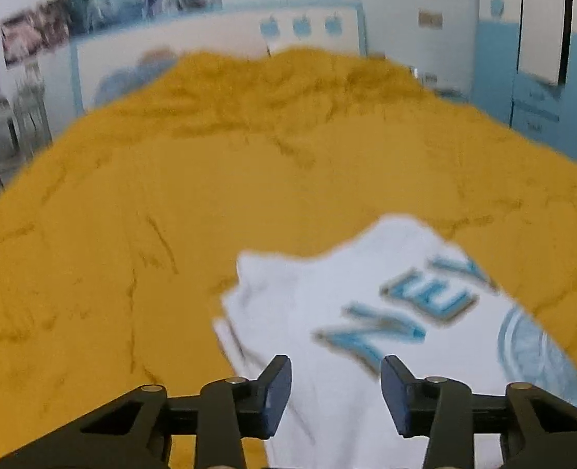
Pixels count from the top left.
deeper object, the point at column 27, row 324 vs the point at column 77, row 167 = point at column 77, row 167
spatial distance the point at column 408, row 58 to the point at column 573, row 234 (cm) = 187
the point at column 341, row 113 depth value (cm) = 110
